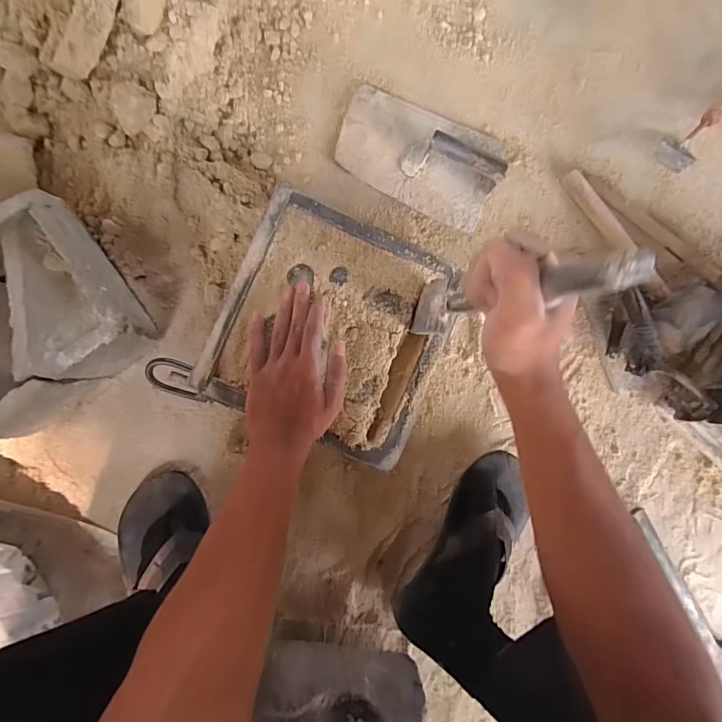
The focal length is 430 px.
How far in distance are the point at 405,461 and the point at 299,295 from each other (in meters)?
0.281

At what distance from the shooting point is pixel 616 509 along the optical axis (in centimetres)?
28.6

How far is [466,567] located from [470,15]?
0.764m

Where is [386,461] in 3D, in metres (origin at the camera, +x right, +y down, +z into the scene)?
(0.028, 0.109, 0.471)

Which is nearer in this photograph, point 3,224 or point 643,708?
point 643,708

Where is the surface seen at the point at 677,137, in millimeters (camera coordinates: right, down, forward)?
(462, -326, 632)

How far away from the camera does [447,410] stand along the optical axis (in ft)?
1.987

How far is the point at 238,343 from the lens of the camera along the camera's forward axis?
1.515 ft

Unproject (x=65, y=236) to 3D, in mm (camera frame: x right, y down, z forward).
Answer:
(-322, -136, 473)

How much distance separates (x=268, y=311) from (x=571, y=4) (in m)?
0.674

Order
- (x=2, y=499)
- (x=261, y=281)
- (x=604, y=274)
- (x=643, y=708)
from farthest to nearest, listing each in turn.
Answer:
(x=2, y=499)
(x=261, y=281)
(x=643, y=708)
(x=604, y=274)

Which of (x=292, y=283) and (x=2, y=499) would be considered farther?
(x=2, y=499)

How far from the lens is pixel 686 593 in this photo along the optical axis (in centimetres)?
61.6

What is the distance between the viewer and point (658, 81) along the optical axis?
64.5cm

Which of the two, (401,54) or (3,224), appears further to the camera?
(401,54)

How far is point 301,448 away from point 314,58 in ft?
1.763

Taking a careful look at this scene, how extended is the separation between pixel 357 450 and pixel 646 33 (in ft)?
2.501

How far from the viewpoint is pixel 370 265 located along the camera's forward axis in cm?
47.8

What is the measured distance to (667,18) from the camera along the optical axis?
2.160 feet

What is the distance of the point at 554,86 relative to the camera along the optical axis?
2.114ft

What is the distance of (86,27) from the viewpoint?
46.2 centimetres

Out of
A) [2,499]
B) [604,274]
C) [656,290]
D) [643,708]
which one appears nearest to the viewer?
[604,274]

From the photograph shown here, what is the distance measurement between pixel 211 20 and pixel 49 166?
10.75 inches
